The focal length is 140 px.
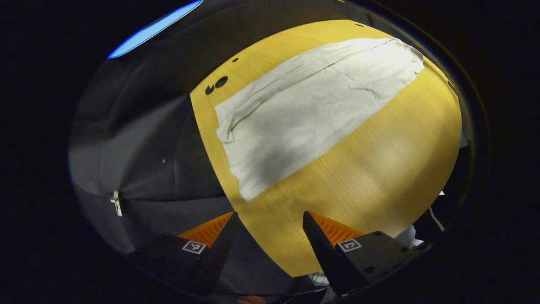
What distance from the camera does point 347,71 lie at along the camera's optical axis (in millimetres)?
192

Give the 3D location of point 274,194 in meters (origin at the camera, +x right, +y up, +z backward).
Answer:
(0.008, -0.075, -0.216)

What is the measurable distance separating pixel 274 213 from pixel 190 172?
0.430m

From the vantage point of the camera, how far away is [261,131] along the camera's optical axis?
24.4 cm

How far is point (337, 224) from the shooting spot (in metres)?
0.098

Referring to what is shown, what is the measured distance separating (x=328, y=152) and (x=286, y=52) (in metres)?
0.342

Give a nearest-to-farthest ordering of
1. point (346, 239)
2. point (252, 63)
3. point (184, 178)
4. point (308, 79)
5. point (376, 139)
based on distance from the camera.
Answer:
point (346, 239) < point (376, 139) < point (308, 79) < point (252, 63) < point (184, 178)

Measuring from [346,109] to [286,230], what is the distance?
24.9 centimetres

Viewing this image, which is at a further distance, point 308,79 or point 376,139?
point 308,79

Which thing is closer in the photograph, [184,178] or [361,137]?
[361,137]

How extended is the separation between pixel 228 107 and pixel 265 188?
23.7cm

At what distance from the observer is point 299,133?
8.34 inches

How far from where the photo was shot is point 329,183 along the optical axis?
0.184m

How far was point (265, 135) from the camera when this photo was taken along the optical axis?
23.8 centimetres

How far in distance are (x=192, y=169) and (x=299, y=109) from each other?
1.585ft

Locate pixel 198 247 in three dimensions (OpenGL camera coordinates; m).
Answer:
(-0.044, -0.065, -0.055)

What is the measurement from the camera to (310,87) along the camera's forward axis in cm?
21.8

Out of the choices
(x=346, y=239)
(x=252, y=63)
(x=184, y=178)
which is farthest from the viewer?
(x=184, y=178)

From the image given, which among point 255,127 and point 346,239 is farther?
point 255,127

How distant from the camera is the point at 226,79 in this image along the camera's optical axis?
357 mm

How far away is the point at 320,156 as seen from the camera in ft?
0.642

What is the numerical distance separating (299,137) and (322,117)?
2.09 inches

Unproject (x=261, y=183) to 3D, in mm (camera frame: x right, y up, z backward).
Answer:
(-14, -55, -223)
